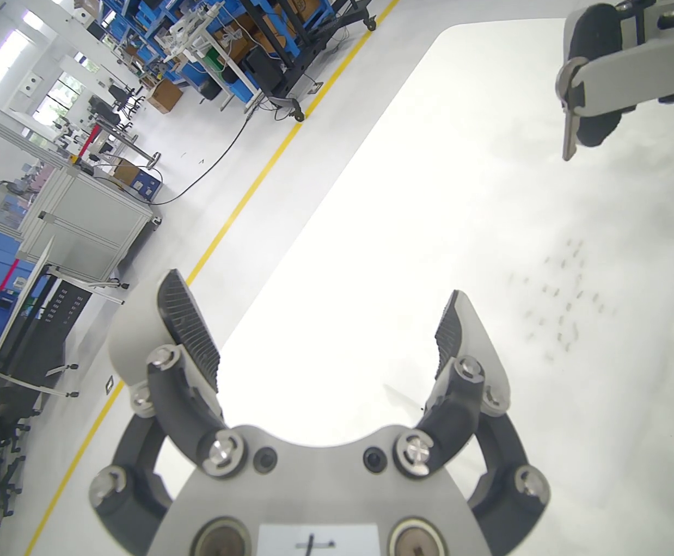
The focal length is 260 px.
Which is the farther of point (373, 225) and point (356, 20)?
point (356, 20)

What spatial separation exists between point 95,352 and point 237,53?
10.246ft

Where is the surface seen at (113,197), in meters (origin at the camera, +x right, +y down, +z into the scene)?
(-2.088, -0.752, 2.264)

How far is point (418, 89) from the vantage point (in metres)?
0.435

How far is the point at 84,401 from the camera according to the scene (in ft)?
6.686

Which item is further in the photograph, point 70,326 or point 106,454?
point 70,326

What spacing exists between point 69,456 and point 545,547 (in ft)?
10.443

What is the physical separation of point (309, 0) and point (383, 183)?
2.964 meters

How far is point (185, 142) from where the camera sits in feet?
10.657

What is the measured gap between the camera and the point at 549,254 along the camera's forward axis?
259 mm

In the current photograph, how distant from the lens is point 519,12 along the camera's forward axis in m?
1.309

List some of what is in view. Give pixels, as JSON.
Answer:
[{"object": "small metal key", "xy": [570, 135]}]

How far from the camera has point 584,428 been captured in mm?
201

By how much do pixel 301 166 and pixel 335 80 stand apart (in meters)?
0.800

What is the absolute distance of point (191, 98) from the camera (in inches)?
160.62

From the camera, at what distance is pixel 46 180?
1.986 meters

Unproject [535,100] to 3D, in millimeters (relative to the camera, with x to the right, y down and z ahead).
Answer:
(258, -230, 328)

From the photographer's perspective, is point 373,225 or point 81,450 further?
point 81,450
